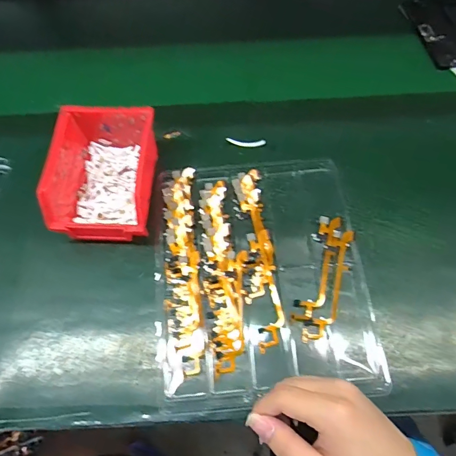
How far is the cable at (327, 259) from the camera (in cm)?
42.2
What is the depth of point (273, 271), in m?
0.415
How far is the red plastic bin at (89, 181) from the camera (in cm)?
44.6
